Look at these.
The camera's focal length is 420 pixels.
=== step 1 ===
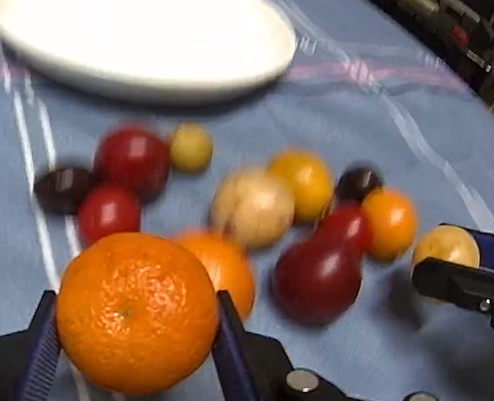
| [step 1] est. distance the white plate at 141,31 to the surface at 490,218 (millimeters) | 333 |
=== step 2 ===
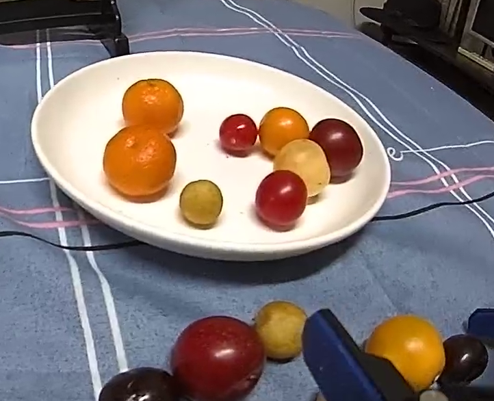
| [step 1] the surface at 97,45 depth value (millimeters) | 287 |
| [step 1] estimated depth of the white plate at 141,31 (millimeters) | 320 |
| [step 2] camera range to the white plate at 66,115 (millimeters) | 285 |
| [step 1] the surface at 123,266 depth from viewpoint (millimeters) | 104 |
